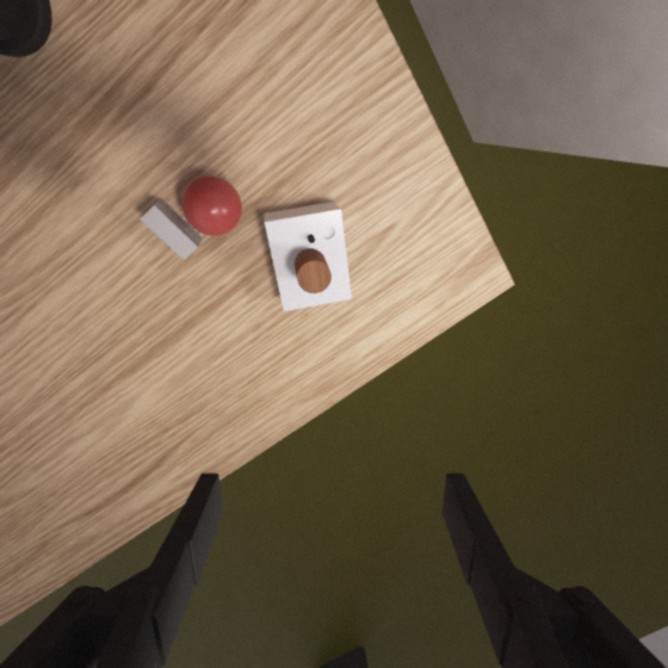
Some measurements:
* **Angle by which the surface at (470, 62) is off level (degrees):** 90
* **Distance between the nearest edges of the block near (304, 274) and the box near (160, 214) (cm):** 8.3
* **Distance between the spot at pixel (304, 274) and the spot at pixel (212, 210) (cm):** 12.0
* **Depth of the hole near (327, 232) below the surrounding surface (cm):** 0.6
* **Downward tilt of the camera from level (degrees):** 60
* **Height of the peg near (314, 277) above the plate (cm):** 4.8
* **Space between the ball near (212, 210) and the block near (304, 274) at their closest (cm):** 2.7
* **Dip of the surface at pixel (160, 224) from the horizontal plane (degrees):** 0
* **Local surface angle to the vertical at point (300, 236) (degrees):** 90
